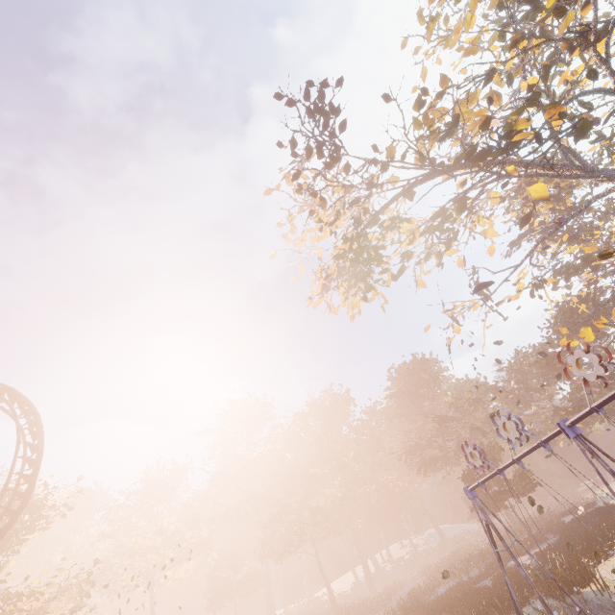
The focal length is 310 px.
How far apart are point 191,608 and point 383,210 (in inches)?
3379

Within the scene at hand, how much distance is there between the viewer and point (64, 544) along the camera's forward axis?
239 ft

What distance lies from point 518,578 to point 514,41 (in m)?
30.7

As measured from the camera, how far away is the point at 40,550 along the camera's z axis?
6297 centimetres

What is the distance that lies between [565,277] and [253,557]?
85859 mm

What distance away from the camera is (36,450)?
63.0 feet

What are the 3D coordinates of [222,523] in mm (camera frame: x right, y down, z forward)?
(-14641, 37139, 52938)

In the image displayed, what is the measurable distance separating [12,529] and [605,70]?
1719 inches

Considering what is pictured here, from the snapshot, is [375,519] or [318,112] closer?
[318,112]

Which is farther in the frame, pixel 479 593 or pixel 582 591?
pixel 479 593

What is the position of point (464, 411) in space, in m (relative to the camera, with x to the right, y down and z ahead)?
(21.91, 14.54, 42.88)

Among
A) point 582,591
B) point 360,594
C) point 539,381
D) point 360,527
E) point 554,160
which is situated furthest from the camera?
point 360,527

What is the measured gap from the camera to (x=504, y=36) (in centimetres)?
1570

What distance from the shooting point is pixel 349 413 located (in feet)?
237

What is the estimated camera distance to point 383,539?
262 feet

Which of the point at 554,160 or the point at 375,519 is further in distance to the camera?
the point at 375,519

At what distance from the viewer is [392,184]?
19.0 meters

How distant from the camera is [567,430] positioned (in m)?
7.77

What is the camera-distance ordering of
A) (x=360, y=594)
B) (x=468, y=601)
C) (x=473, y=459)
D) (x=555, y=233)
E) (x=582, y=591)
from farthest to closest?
(x=360, y=594), (x=555, y=233), (x=468, y=601), (x=582, y=591), (x=473, y=459)

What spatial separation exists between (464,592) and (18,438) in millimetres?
34079

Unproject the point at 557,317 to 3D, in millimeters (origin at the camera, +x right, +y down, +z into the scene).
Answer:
(32893, 1326, 40406)

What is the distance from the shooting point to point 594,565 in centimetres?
1675

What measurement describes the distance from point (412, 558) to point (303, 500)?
32.6 m
